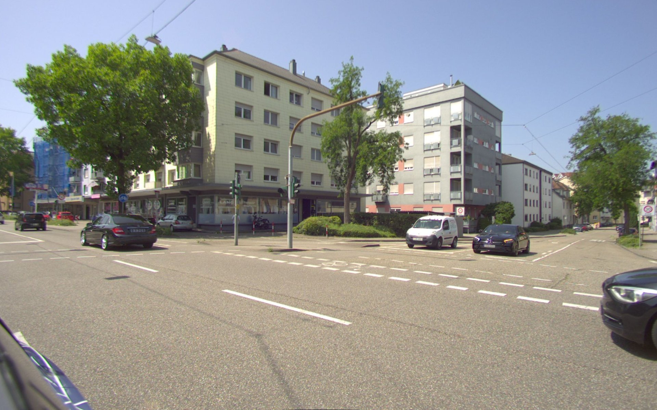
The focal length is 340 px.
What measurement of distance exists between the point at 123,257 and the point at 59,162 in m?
66.8

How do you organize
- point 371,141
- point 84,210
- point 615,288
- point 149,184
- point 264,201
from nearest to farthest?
point 615,288 < point 371,141 < point 264,201 < point 149,184 < point 84,210

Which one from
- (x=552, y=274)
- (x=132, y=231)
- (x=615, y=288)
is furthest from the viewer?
(x=132, y=231)

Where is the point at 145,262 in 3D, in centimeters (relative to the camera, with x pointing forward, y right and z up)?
(1163, -607, -194)

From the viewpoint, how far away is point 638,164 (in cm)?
3292

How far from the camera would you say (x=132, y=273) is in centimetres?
928

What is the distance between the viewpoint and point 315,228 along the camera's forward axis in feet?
88.2

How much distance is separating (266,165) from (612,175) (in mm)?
35077

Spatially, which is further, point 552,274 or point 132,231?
point 132,231

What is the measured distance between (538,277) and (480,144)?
47.2 meters

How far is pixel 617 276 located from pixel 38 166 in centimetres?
8745

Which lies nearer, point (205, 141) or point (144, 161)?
point (144, 161)

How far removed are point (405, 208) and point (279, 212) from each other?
25013mm

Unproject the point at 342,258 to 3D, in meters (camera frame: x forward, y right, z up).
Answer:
(13.66, 0.77, -2.13)

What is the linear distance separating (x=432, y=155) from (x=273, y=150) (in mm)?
25248

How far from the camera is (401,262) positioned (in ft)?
42.2

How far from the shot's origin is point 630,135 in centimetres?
3359

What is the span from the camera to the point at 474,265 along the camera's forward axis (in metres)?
12.3

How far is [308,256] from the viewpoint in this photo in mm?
14485

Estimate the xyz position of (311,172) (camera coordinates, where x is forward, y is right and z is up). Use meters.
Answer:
(38.68, -1.40, 3.51)

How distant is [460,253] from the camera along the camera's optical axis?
1853cm

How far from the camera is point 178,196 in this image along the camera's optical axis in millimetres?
34443

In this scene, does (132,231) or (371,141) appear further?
(371,141)
